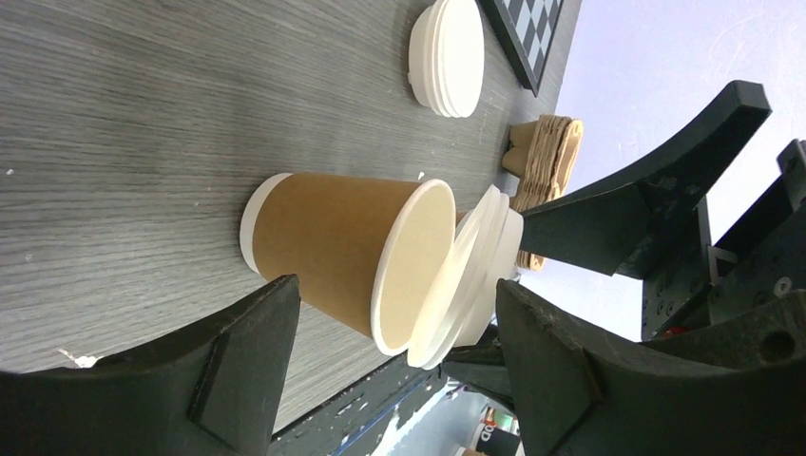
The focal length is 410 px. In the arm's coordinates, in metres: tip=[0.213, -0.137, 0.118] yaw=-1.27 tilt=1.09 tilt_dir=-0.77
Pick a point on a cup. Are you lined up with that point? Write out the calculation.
Cup: at (348, 232)
Where the gripper would land if it went straight down: (207, 220)
Error right in the image: about 0.016 m
Error up in the image: about 0.004 m
Image right, in the arm's axes = (cos(yaw), sin(yaw)) = (cos(-1.27), sin(-1.27)) = (0.296, -0.955)
Image up, in the arm's axes = (-sin(yaw), cos(yaw)) = (0.955, 0.296)
Move = error right * image right + error up * image up = 0.016 * (0.296, -0.955) + 0.004 * (0.955, 0.296) = (0.009, -0.014) m
Goal = tip + move = (0.213, -0.137) + (0.009, -0.014) = (0.222, -0.151) m
Length of the move = sqrt(0.009^2 + (-0.014)^2) = 0.017 m
Lined up (within 0.02 m)? 0.017 < 0.02, so yes
